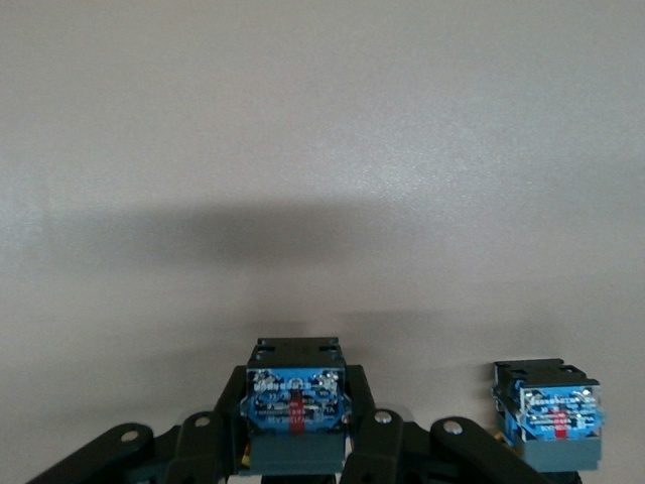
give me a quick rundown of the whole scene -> A plain grey surface fills most of the view, with soft shadows across it. Along the bottom edge are black jointed mechanical parts with two boxy modules showing blue electronics. Nothing else is lying on the surface.
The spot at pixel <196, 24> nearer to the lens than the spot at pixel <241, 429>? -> No.
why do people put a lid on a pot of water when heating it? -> so it boils faster
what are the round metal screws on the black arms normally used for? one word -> Fastening
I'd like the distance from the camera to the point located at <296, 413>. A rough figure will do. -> Roughly 13 cm.
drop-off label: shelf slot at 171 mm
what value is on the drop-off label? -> The drop-off label says 171 mm.
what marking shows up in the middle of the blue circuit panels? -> a red vertical stripe
